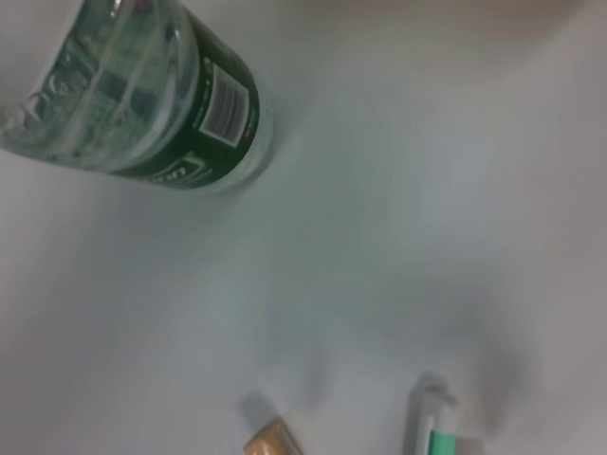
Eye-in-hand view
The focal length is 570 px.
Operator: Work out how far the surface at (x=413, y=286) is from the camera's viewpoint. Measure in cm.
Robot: about 23 centimeters
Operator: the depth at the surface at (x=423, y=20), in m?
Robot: about 0.23 meters
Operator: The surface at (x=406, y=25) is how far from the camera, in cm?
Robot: about 23 centimeters
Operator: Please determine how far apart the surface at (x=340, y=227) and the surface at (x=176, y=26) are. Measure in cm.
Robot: about 11 centimeters
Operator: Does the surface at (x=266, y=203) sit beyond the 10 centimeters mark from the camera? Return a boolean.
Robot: true
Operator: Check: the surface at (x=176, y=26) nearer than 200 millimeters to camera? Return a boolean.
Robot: true
